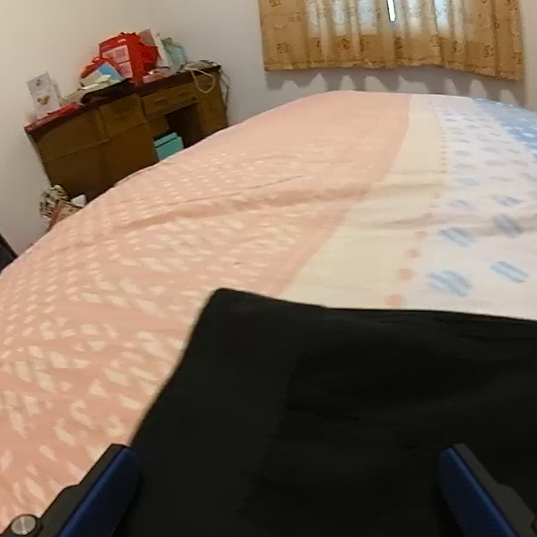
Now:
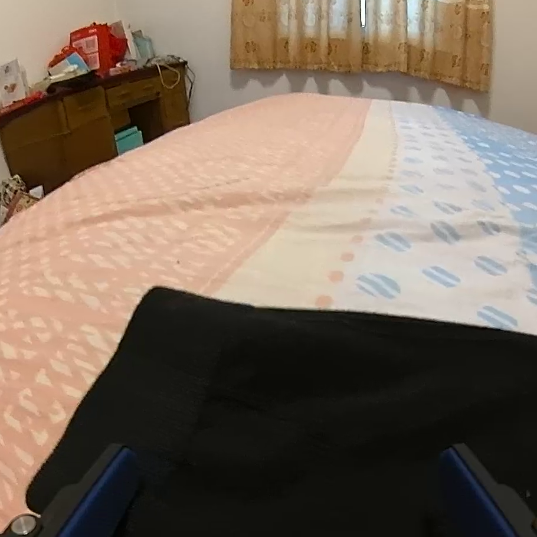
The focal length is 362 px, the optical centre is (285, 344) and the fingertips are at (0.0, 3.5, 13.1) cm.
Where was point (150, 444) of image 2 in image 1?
[230, 460]
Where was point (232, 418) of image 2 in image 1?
[315, 434]
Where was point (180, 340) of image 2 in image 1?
[252, 347]
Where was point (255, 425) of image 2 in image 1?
[340, 442]
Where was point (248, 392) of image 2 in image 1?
[330, 404]
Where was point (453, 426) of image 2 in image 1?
[533, 430]
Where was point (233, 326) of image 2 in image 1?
[312, 328]
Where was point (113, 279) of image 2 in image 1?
[169, 282]
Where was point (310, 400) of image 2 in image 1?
[396, 411]
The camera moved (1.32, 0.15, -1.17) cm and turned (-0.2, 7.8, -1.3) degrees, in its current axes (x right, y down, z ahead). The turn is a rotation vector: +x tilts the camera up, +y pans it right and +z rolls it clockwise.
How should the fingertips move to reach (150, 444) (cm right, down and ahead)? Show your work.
Match in image 1: (230, 460)
Lens distortion: too large to triangulate
Depth ≈ 12.5 cm
Right of the camera ≈ -5.0 cm
Down from the camera ≈ 3.7 cm
Offset = (right, down, depth) − fingertips = (-5.0, 3.7, 12.5) − (0.0, 3.5, 13.1) = (-5.0, 0.2, -0.6) cm
Is that point where the fingertips would close? no
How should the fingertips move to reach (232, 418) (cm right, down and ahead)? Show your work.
Match in image 1: (315, 434)
Lens distortion: small
Corrected for the turn = (315, 434) rotated by (0.2, -7.8, 1.3) degrees = (264, 433)
Disparity in x = 264 − 232 = 32 px
Pixels from centre = 264 − 285 = -21 px
Depth = (focal length × move right − pixels from centre × move ahead) ÷ disparity = (362 × 1.32 − (-21) × (-1.17)) ÷ 32 = (477.84 − 24.57) ÷ 32 = 453.27 ÷ 32 = 14.2 cm
Right of the camera = (x − centre x) × depth ÷ focal length = (232 − 285) × 14.2 ÷ 362 = -2.1 cm
Down from the camera = (y − centre y) × depth ÷ focal length = (418 − 344) × 14.2 ÷ 362 = 2.9 cm
Offset = (right, down, depth) − fingertips = (-2.1, 2.9, 14.2) − (0.0, 3.5, 13.1) = (-2.1, -0.6, 1.1) cm
Is that point where the fingertips would close? maybe
